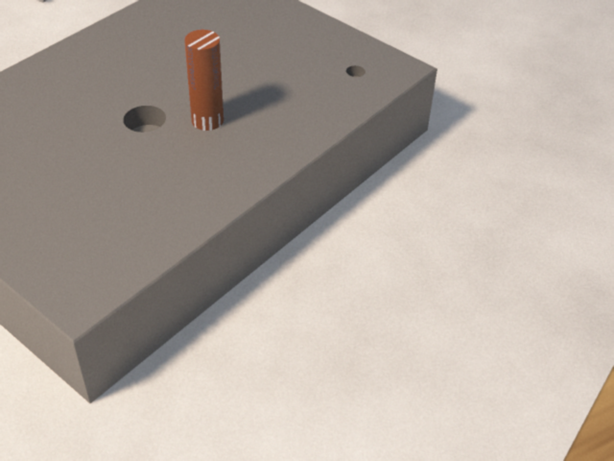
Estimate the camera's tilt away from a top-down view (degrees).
44°

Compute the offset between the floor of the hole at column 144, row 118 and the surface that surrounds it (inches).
0.3 inches

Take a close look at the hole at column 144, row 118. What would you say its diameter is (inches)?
0.6 inches

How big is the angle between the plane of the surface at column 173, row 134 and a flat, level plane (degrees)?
0°

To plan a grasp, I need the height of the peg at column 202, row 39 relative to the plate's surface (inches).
1.2 inches

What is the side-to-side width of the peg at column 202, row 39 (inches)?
0.4 inches

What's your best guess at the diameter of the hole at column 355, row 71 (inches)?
0.3 inches

